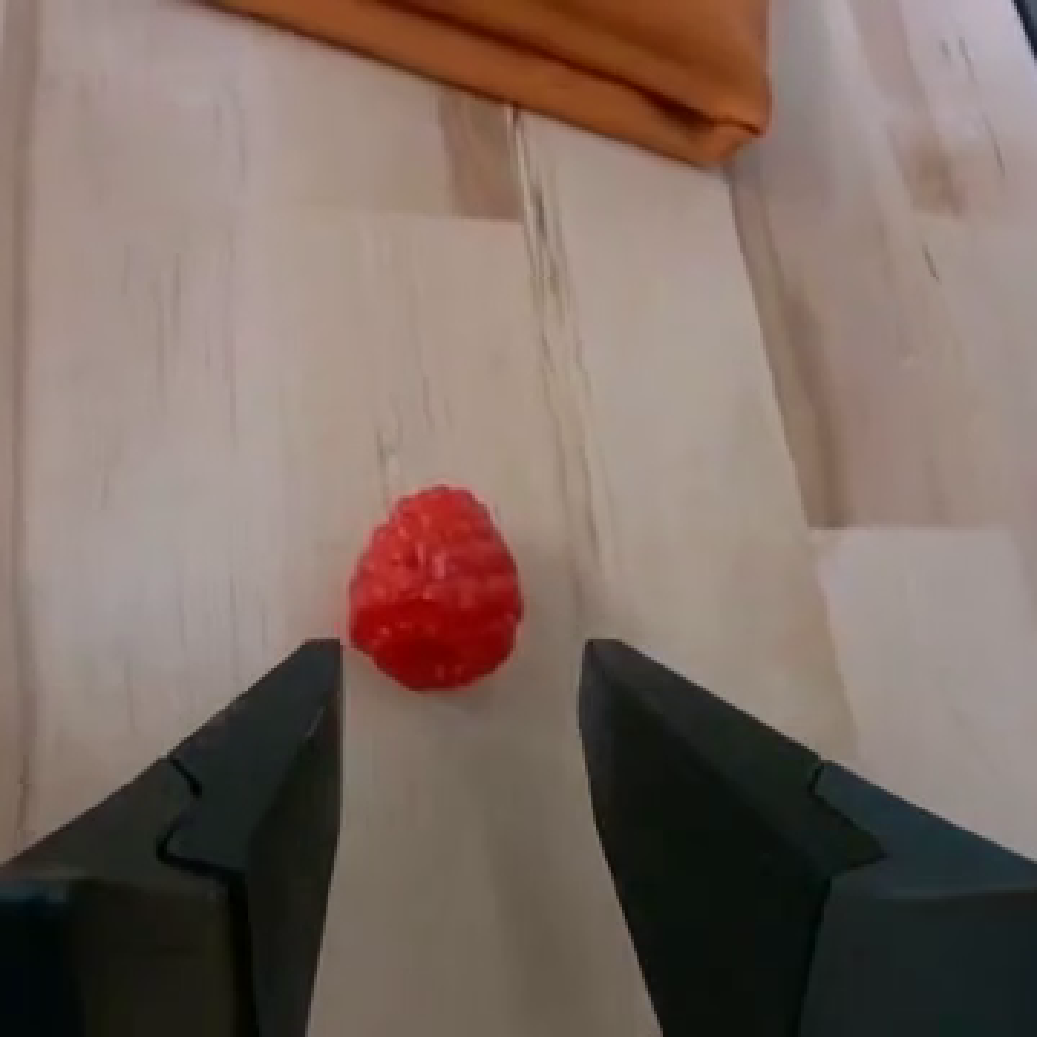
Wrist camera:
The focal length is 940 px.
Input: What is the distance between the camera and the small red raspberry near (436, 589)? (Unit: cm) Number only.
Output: 12.1
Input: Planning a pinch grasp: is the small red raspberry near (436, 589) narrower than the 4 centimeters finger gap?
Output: yes
